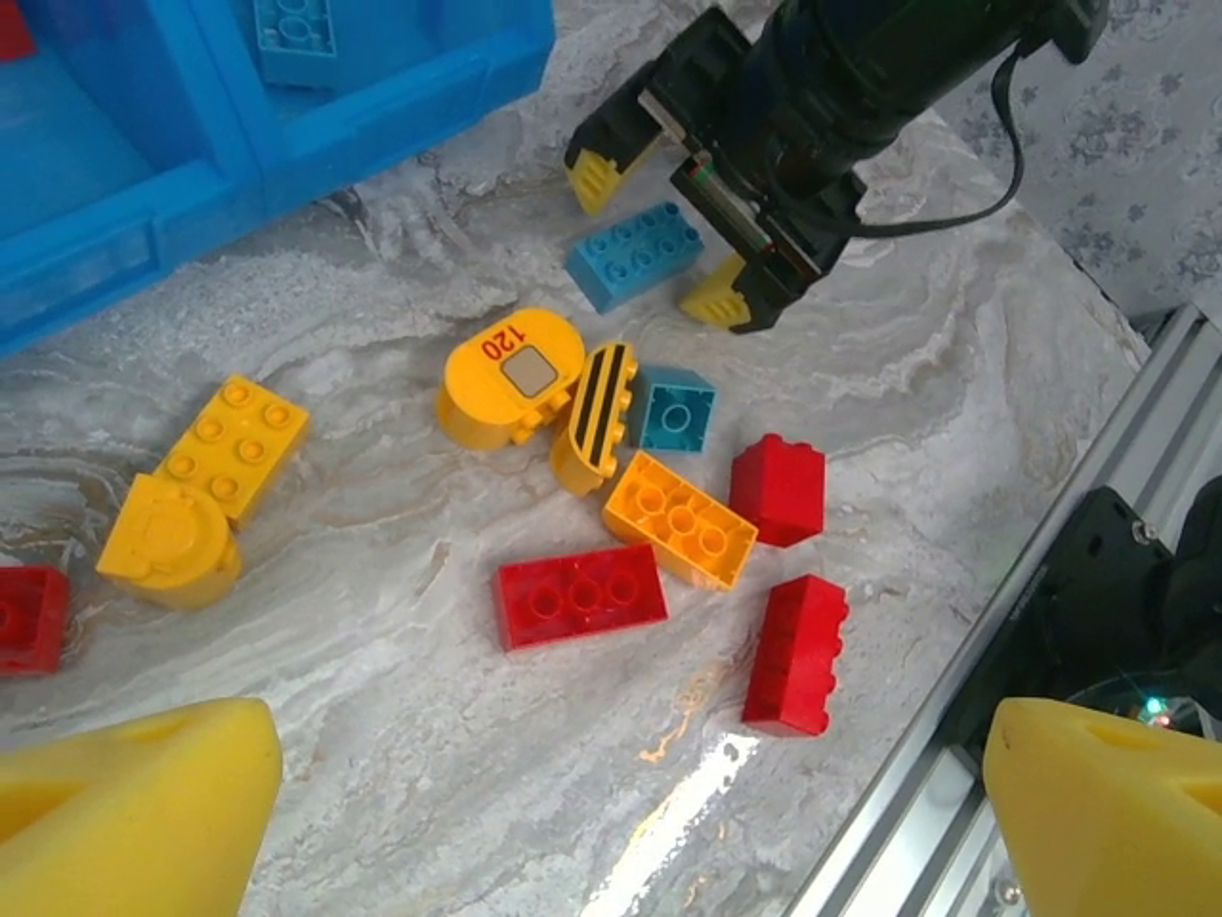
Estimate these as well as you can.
In this image, the depth of the orange brick at (678,518) is roughly 13 inches.
Of the light blue brick at (634,255) and the red brick at (583,595), the more distant from the viewpoint is the light blue brick.
